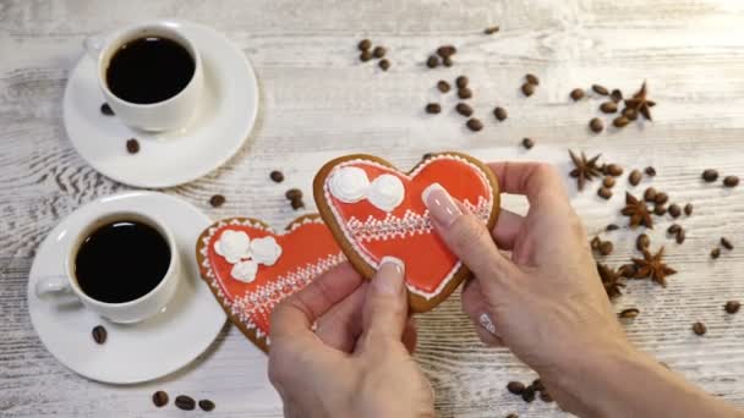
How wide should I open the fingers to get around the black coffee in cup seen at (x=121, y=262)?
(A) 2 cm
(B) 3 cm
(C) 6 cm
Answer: C
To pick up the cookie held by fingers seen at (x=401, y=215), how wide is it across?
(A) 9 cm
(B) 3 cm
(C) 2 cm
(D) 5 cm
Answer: A
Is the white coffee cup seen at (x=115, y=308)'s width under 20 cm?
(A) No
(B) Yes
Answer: B
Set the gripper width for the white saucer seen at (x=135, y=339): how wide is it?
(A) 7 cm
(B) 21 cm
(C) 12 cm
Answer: C
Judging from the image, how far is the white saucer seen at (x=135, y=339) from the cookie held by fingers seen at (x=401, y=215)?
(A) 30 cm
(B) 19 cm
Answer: B
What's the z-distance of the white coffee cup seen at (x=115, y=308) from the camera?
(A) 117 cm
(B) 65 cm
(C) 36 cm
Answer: B
